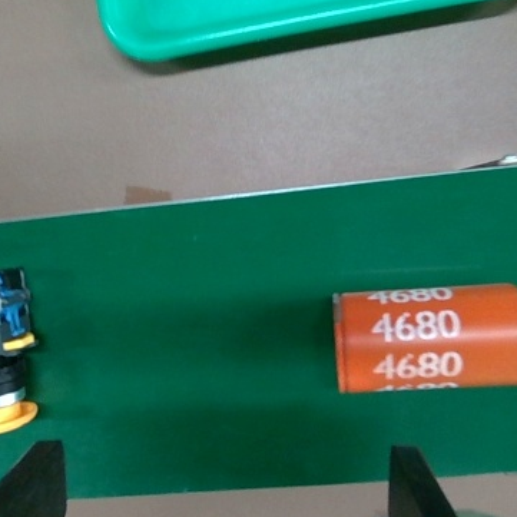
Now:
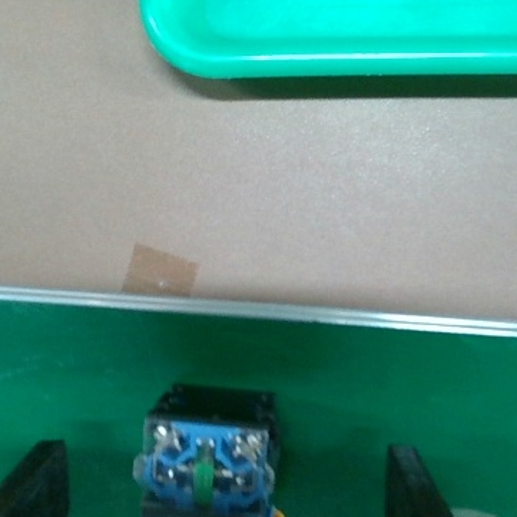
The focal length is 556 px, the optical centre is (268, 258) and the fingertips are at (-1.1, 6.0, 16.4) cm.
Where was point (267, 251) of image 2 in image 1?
[217, 174]
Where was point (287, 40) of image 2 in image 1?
[204, 26]
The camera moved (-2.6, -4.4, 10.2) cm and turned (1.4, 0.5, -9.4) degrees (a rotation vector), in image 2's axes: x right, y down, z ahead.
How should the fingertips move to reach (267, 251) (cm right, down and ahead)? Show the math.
In image 1: (217, 174)
Lens distortion: small
With the camera's turn undone = (217, 174) rotated by (-1.4, -0.5, 9.4) degrees = (226, 180)
Shift in y = 180 - 251 = -71 px
Pixels from centre = 180 - 258 = -78 px
Depth = (focal length · move down - pixels from centre · move ahead) / shift = (556 · (-4.4) - (-78) · 10.2) / (-71) = (-2446.4 - (-795.6)) / (-71) = -1650.8 / (-71) = 23.3 cm
Right of the camera = (x - centre x) · depth / focal length = (267 - 268) · 23.3 / 556 = 0.0 cm
Down from the camera = (y - centre y) · depth / focal length = (251 - 258) · 23.3 / 556 = -0.3 cm
From the fingertips = (right, down, depth) - fingertips = (0.0, -0.3, 23.3) - (-1.1, 6.0, 16.4) = (1.1, -6.3, 6.9) cm
Between the fingers? no
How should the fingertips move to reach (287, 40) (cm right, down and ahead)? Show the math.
In image 1: (204, 26)
Lens distortion: small
With the camera's turn undone = (204, 26) rotated by (-1.4, -0.5, 9.4) degrees = (237, 34)
Shift in x = 237 - 287 = -50 px
Pixels from centre = 237 - 268 = -31 px
Depth = (focal length · move right - pixels from centre · move ahead) / shift = (556 · (-2.6) - (-31) · 10.2) / (-50) = (-1445.6 - (-316.2)) / (-50) = -1129.4 / (-50) = 22.6 cm
Right of the camera = (x - centre x) · depth / focal length = (287 - 268) · 22.6 / 556 = 0.8 cm
Down from the camera = (y - centre y) · depth / focal length = (40 - 258) · 22.6 / 556 = -8.9 cm
From the fingertips = (right, down, depth) - fingertips = (0.8, -8.9, 22.6) - (-1.1, 6.0, 16.4) = (1.9, -14.9, 6.2) cm
Between the fingers? no
